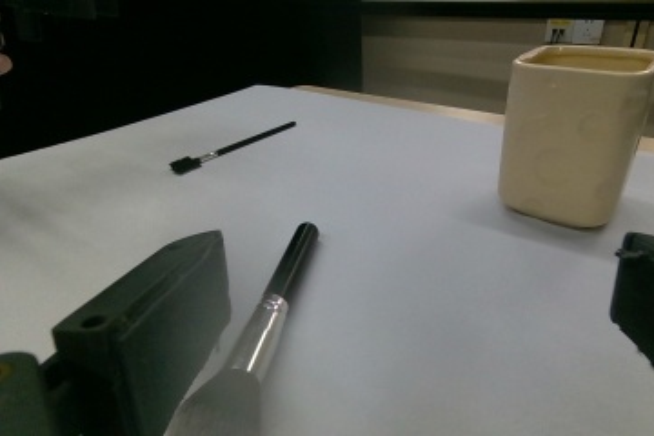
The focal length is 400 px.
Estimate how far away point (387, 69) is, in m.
1.766
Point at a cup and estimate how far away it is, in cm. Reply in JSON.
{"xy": [580, 86], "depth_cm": 23.0}
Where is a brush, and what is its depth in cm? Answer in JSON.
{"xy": [218, 413], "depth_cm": 15.8}
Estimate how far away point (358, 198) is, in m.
0.332
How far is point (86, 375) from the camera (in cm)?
5.3
